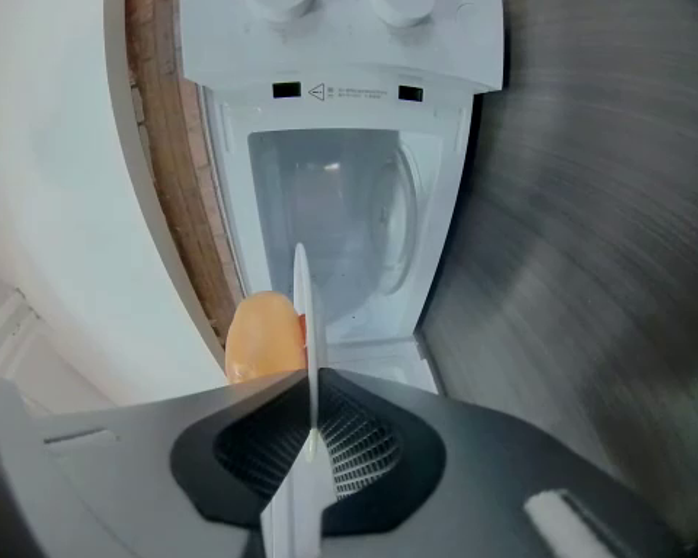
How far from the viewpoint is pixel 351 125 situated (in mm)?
161

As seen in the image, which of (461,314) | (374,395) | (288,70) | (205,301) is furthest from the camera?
(205,301)

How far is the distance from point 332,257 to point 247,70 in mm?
430

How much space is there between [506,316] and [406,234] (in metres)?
0.148

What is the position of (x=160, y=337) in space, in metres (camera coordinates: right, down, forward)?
(-0.851, 0.290, 0.781)

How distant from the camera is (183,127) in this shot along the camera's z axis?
44.3 cm

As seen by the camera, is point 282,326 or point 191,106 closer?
point 282,326

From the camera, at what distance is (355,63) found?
0.384ft

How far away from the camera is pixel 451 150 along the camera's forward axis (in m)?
0.187

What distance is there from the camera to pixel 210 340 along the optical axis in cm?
88.4

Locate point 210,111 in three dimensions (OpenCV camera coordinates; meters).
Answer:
(-0.108, -0.136, 0.126)

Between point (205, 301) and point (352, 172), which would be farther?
point (205, 301)

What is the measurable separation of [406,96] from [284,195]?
33.1cm

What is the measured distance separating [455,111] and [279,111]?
157 millimetres

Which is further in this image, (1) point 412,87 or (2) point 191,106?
(2) point 191,106

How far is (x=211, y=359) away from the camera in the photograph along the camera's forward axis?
921 millimetres

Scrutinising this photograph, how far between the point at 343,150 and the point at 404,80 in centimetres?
25.9

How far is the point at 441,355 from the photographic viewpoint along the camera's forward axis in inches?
11.93

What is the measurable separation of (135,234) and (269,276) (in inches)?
24.62

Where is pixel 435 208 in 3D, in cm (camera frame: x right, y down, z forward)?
(9.5, -7.5, 22.7)

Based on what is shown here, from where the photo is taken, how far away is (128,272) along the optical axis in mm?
551

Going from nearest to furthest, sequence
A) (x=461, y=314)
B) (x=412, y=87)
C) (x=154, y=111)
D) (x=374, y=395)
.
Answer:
1. (x=374, y=395)
2. (x=412, y=87)
3. (x=461, y=314)
4. (x=154, y=111)

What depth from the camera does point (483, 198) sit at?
21.0cm
